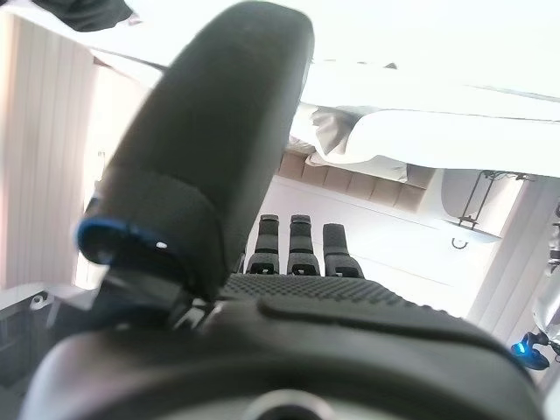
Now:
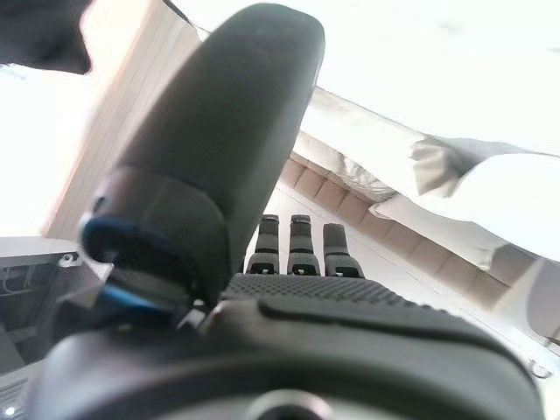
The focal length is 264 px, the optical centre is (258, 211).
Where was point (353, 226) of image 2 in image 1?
[298, 179]
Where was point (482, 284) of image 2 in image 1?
[405, 194]
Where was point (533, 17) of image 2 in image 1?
[339, 48]
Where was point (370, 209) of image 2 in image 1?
[306, 161]
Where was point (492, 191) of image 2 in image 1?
[368, 142]
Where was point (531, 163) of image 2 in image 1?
[385, 117]
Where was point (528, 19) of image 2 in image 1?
[337, 49]
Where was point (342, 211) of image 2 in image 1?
[284, 169]
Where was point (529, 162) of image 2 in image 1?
[384, 117]
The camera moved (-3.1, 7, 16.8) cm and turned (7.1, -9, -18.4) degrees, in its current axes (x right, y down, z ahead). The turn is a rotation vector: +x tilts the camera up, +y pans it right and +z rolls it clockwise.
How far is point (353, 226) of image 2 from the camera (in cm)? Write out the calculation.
In image 1: (298, 179)
Lens distortion: small
Corrected for the turn = (298, 179) rotated by (-7.1, 9, 18.4) degrees = (344, 232)
Parallax in x = 344 - 353 = -9 px, too small to triangulate
Estimated depth: about 218.0 cm
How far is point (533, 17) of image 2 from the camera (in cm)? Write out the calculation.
In image 1: (339, 48)
Lens distortion: too large to triangulate
Estimated depth: about 30.8 cm
